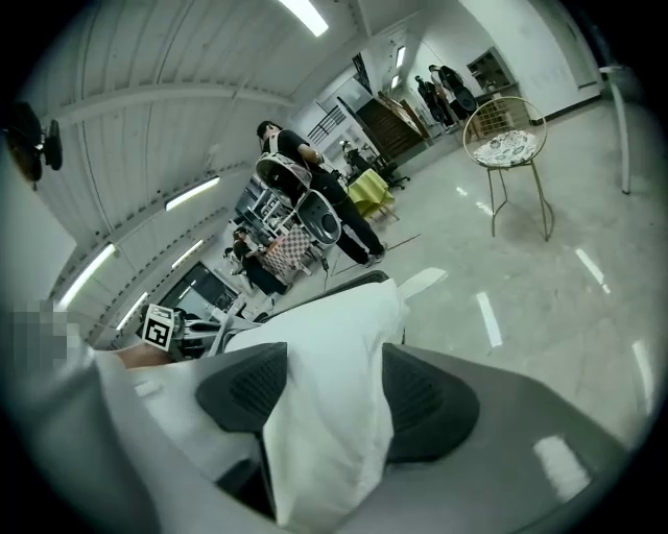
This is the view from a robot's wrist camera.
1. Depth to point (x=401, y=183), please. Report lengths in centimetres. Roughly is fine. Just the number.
279
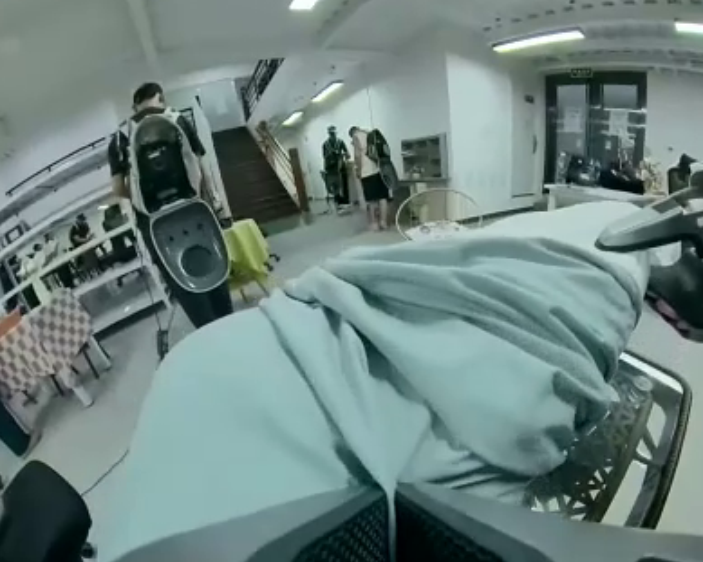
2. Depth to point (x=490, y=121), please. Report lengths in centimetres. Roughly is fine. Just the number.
375
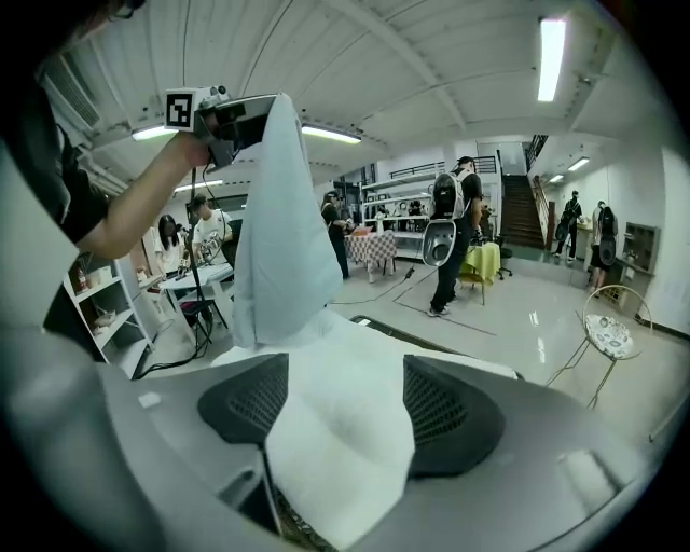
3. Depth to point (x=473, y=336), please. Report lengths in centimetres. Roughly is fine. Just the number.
122
